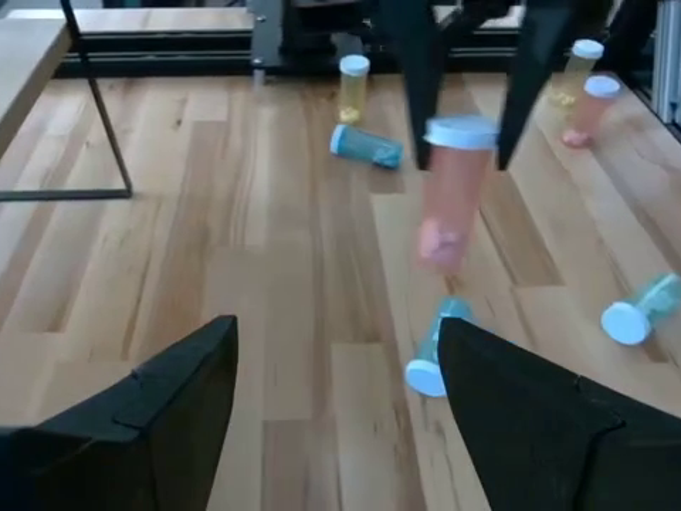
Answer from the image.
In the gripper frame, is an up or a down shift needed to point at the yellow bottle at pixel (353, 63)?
For pointing at the yellow bottle at pixel (353, 63), the required vertical shift in gripper coordinates is up.

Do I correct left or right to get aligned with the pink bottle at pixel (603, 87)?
Going by the photo, right.

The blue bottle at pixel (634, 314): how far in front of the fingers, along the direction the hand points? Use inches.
6.5 inches.

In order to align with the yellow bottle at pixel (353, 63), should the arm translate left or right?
I'm going with right.

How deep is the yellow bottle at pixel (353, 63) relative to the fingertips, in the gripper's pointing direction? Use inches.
I'd say 14.3 inches.

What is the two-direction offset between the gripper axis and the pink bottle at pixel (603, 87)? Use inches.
To center the pink bottle at pixel (603, 87) on the tool axis, the gripper moves 9.9 inches to the right and 2.4 inches up.

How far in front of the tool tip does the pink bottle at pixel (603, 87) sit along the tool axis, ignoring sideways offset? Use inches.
It's 13.1 inches.

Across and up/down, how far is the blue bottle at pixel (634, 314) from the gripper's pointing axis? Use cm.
Aligning the claw with the blue bottle at pixel (634, 314) in gripper coordinates takes 19.9 centimeters to the right and 7.6 centimeters down.

